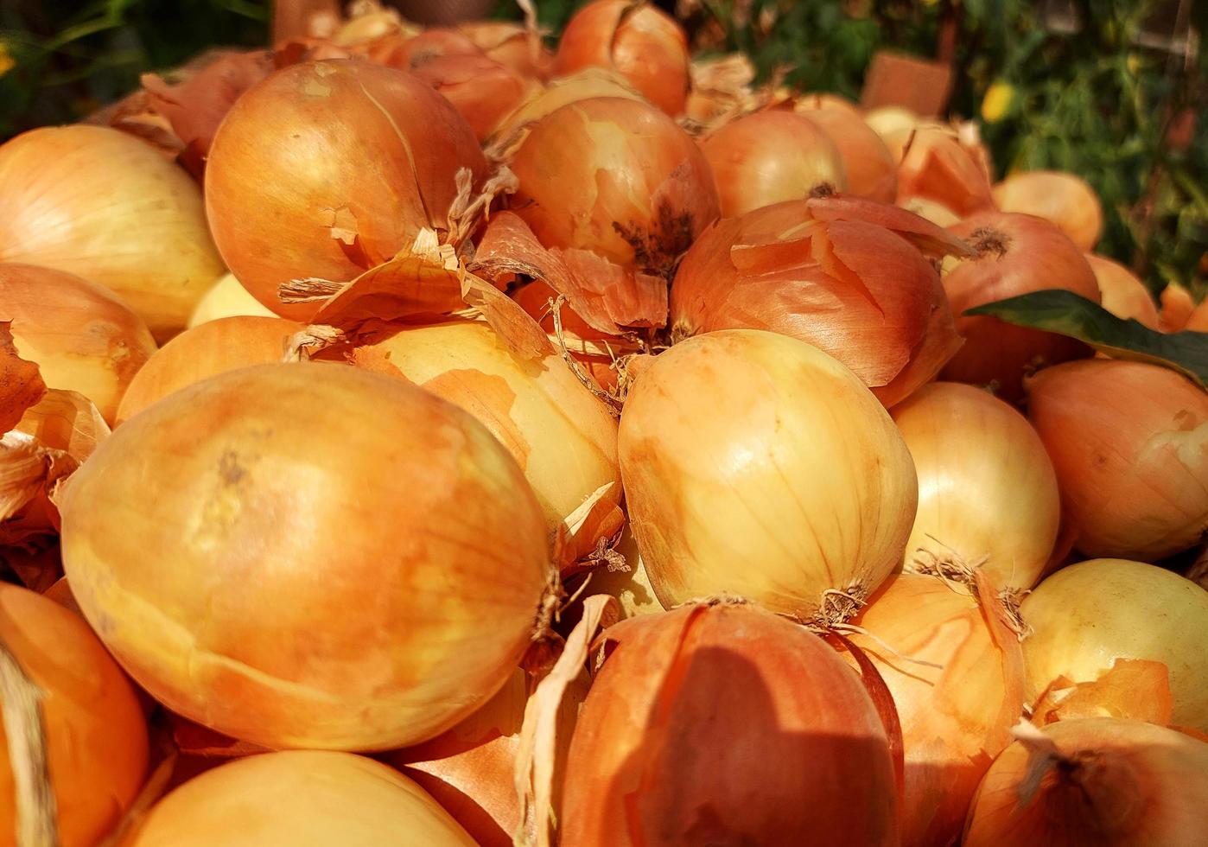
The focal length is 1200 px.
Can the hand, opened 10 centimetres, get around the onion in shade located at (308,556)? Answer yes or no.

yes

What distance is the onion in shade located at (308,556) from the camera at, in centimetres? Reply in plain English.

That's 22.2 centimetres.

